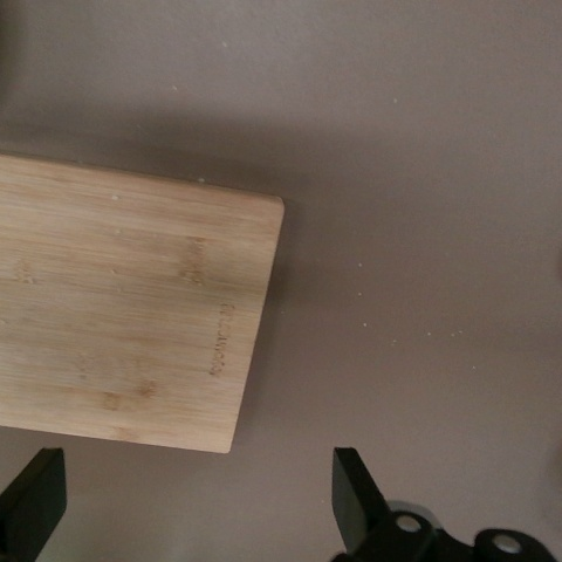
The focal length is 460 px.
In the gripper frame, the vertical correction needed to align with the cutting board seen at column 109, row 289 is 4.4 centimeters up.
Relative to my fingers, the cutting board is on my left.
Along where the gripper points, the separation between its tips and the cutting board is 17.8 centimeters.
